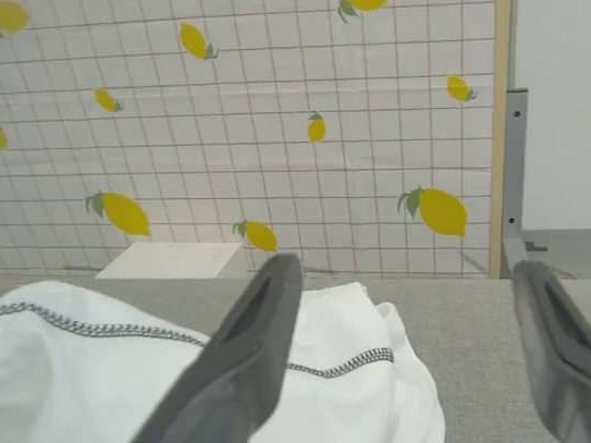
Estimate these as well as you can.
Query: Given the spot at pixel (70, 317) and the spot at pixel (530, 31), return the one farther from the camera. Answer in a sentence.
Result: Measured from the camera, the farther of the spot at pixel (70, 317) and the spot at pixel (530, 31) is the spot at pixel (530, 31).
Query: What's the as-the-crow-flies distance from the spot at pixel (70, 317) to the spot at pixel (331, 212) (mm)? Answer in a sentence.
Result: Going straight from the spot at pixel (70, 317) to the spot at pixel (331, 212) covers 772 mm.
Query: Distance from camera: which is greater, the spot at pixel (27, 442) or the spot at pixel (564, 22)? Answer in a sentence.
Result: Between the spot at pixel (27, 442) and the spot at pixel (564, 22), the one lying at greater depth is the spot at pixel (564, 22).
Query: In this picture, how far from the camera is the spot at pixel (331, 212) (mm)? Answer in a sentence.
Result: From the lens, the spot at pixel (331, 212) is about 961 mm away.
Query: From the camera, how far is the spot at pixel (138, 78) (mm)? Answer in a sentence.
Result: The range from the camera to the spot at pixel (138, 78) is 946 mm.
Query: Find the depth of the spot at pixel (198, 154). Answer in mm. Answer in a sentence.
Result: The estimated depth of the spot at pixel (198, 154) from the camera is 980 mm.
